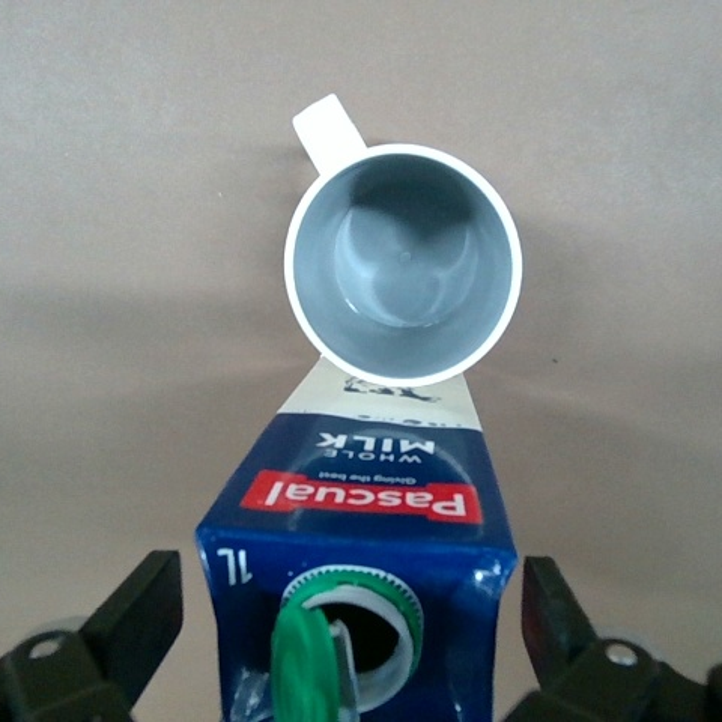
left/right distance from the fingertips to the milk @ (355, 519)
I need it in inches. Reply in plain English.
Measured sideways from the fingers, the position of the milk @ (355, 519) is 0.1 in right.
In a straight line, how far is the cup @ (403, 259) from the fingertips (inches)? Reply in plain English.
From the fingertips, the distance to the cup @ (403, 259) comes to 6.8 in.
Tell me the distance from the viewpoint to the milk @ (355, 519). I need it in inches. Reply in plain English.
The photo places the milk @ (355, 519) at a depth of 5.1 in.
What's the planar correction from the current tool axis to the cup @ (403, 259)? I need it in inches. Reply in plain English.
The alignment correction needed for the cup @ (403, 259) in gripper coordinates is 0.7 in right and 4.1 in up.
